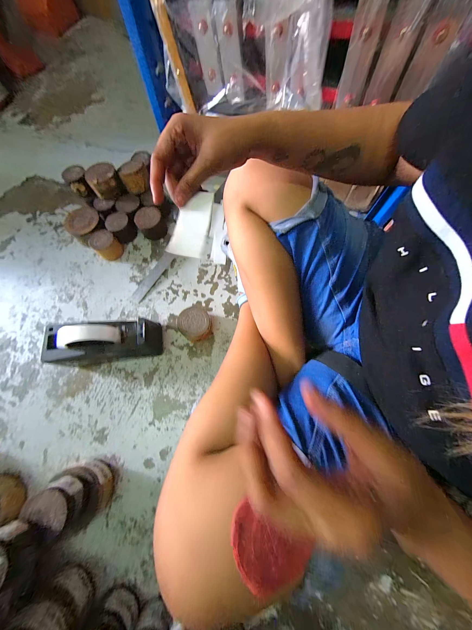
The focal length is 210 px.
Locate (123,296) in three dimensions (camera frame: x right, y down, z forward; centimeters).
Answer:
(-28.6, -4.7, 53.7)

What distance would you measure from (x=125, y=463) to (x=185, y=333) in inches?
11.07

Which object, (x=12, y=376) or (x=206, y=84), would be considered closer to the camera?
(x=206, y=84)

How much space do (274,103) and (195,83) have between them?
0.469 ft

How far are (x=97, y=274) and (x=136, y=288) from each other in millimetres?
125

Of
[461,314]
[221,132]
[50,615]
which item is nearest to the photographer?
[461,314]

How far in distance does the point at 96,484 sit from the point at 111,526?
0.08 metres

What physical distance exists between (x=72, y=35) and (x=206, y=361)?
1.52 meters

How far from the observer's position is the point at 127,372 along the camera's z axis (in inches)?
18.80

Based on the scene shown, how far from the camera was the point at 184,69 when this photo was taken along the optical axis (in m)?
0.35

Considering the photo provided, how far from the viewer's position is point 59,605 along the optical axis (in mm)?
317

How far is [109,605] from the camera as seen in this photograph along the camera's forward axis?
13.28 inches

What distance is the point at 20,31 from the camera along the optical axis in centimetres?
88.1

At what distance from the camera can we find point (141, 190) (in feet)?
1.86

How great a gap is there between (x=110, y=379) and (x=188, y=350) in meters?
0.18

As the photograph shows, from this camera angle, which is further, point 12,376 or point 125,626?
point 12,376

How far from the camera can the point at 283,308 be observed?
0.38 meters

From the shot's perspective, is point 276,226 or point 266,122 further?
point 276,226

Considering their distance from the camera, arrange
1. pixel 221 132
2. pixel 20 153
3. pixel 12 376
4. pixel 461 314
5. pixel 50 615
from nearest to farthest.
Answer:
1. pixel 461 314
2. pixel 221 132
3. pixel 50 615
4. pixel 12 376
5. pixel 20 153

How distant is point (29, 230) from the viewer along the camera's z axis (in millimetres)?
619

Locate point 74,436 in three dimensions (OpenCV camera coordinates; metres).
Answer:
(-0.332, 0.250, 0.435)

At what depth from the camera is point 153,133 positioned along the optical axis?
69.0 cm

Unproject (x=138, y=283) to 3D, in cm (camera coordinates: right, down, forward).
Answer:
(-25.1, -8.0, 54.5)
